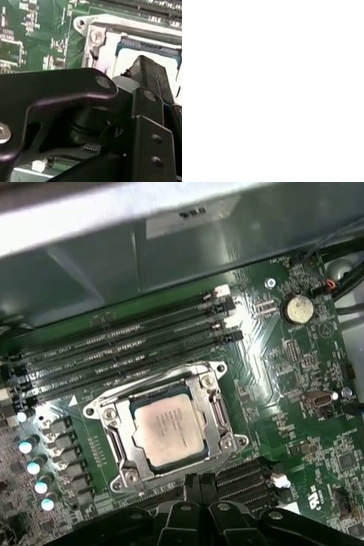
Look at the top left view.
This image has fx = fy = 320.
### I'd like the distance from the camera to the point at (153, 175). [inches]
3.0

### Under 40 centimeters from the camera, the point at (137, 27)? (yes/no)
yes

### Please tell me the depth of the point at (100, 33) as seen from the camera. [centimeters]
20.1

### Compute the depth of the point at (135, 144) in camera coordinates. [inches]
3.4

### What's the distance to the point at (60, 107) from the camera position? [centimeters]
9.9

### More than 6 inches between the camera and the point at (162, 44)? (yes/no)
yes

